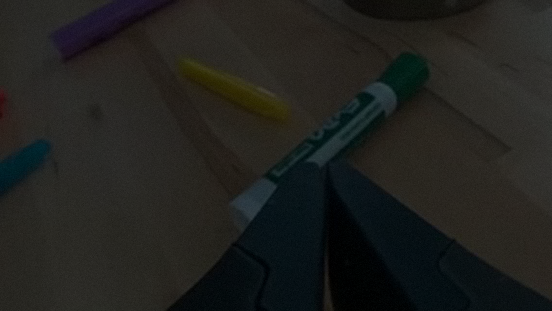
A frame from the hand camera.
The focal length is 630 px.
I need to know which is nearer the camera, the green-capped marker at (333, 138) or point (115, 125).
the green-capped marker at (333, 138)
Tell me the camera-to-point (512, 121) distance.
Somewhere near 27.9 cm.
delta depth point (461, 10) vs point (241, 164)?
5.2 cm.
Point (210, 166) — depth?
It's 29.5 cm away.
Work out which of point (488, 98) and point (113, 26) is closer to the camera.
That's point (488, 98).
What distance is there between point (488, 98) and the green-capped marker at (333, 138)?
I get 8.0 cm.
